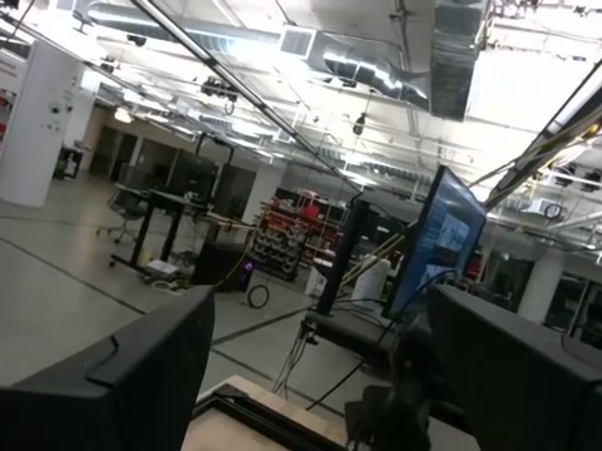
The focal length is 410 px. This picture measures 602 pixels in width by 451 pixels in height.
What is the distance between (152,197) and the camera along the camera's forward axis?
14.956 ft

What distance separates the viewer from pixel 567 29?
9.341 feet

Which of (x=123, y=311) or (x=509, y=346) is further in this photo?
(x=123, y=311)

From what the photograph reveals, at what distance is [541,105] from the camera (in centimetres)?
389.0

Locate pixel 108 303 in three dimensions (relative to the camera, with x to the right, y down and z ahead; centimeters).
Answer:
(-167.9, 68.3, 346.1)

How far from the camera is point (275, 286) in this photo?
612.2cm

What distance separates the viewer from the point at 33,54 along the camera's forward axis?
16.553 feet

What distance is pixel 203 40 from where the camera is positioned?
3.765 metres

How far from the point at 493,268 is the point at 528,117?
7.441ft

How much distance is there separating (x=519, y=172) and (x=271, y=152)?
3164 mm

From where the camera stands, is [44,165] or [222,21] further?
[44,165]

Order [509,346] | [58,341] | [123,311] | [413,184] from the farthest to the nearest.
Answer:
1. [413,184]
2. [123,311]
3. [58,341]
4. [509,346]

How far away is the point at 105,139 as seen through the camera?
6.011 m

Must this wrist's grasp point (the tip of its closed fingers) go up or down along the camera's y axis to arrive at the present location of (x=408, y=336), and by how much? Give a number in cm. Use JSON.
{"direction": "down", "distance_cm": 13.3}

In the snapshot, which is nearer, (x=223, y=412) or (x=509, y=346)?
(x=509, y=346)

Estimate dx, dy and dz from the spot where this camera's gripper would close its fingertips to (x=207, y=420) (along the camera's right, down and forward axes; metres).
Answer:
(-0.188, 0.358, 0.665)

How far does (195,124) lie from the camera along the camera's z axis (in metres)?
5.850

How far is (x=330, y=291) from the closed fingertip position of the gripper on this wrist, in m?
1.249

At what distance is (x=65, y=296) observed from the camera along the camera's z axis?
10.807 ft

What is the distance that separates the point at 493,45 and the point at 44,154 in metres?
5.396

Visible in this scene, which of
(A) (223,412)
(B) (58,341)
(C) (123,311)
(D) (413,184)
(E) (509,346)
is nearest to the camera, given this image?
(E) (509,346)

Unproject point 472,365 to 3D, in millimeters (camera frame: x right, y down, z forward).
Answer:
(37, 30, 88)

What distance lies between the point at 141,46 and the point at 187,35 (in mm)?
2242

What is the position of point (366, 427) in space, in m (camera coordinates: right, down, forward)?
(0.092, 0.286, 0.571)

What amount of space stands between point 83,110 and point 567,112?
5.937m

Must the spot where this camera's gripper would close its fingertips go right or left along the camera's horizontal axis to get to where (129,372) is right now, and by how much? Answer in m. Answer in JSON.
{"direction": "left", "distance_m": 0.033}

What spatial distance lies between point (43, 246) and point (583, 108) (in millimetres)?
5003
